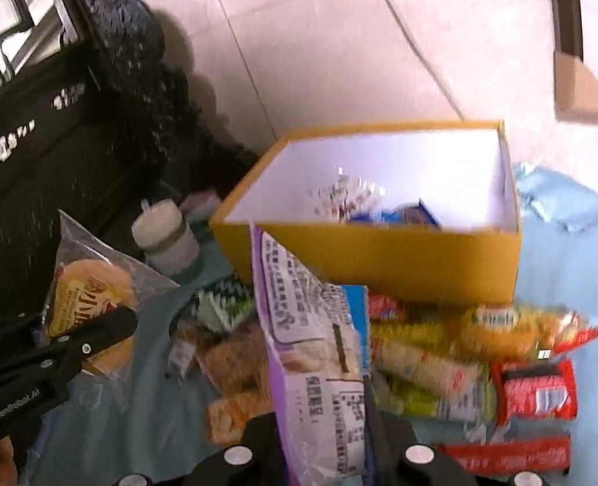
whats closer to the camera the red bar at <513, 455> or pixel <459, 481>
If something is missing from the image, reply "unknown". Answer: Pixel <459, 481>
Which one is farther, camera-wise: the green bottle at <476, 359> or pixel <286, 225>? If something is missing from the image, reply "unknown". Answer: unknown
